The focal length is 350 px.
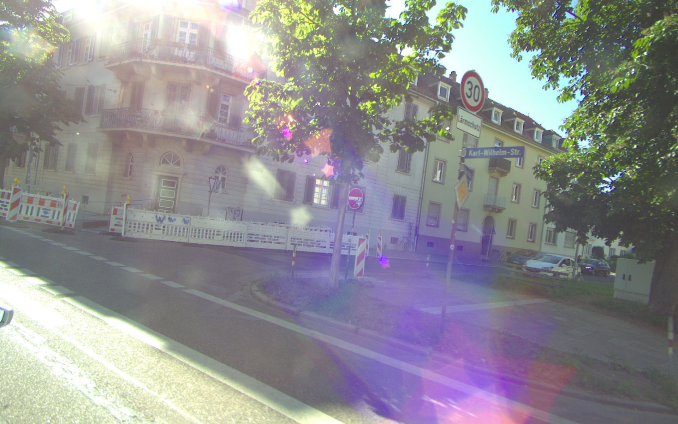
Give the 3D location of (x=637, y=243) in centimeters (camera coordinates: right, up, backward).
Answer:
(771, -55, -904)

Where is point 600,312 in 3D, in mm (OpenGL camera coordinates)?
(6930, -2348, -9307)

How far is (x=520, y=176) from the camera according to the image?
32.9 meters

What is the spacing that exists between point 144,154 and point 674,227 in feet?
68.7

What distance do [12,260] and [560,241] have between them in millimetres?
43051

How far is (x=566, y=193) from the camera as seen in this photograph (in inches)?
385

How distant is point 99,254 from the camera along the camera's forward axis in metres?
8.55

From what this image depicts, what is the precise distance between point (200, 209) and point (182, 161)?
2.50 meters

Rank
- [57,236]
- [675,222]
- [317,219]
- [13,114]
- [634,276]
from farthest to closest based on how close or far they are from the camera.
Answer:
[317,219], [13,114], [634,276], [57,236], [675,222]

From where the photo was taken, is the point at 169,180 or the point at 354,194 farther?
the point at 169,180

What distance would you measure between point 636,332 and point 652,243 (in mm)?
2416

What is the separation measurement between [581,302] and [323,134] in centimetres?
910

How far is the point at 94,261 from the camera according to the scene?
24.5 ft

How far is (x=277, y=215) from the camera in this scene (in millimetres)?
20074

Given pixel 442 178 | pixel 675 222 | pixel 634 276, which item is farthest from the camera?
pixel 442 178

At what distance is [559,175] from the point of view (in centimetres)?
907

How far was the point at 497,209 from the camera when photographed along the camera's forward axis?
30.4 meters

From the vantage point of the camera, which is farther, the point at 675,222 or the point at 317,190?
the point at 317,190

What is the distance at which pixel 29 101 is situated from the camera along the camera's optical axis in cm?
1570

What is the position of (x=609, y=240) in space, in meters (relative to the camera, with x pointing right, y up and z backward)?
(7.63, -0.52, -9.89)

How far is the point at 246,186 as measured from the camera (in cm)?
1917

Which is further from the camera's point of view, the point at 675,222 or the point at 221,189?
the point at 221,189

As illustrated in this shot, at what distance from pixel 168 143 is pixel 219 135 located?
2531 mm
